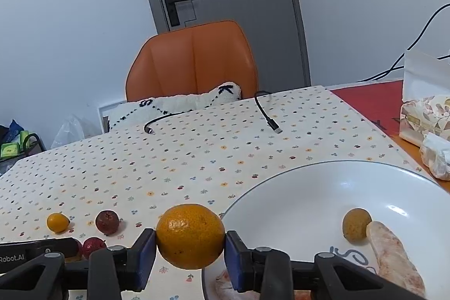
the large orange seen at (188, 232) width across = 0.03 m
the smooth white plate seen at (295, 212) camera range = 0.24 m
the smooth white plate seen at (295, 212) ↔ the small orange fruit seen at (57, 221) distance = 0.26 m
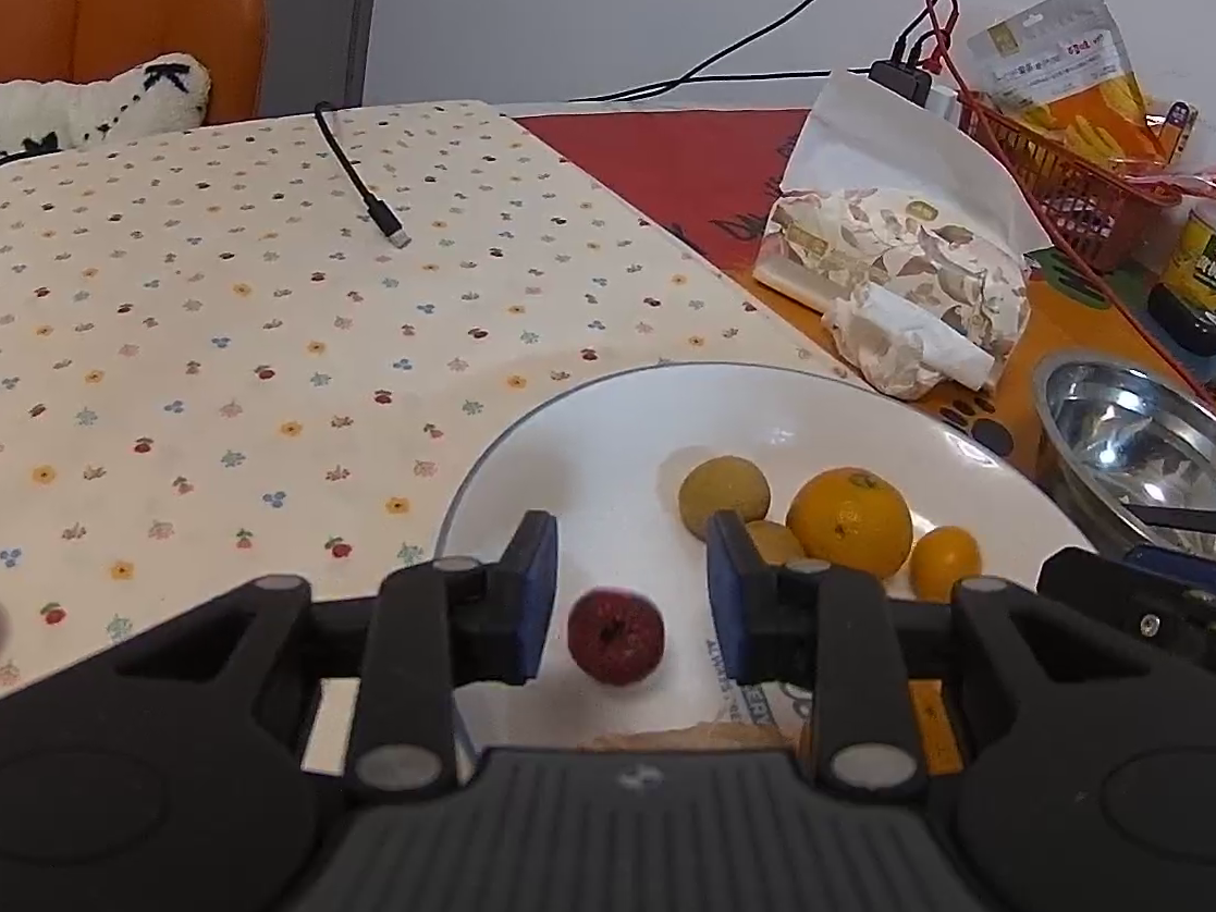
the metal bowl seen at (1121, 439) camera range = 0.31 m
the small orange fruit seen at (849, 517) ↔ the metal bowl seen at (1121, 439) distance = 0.18 m
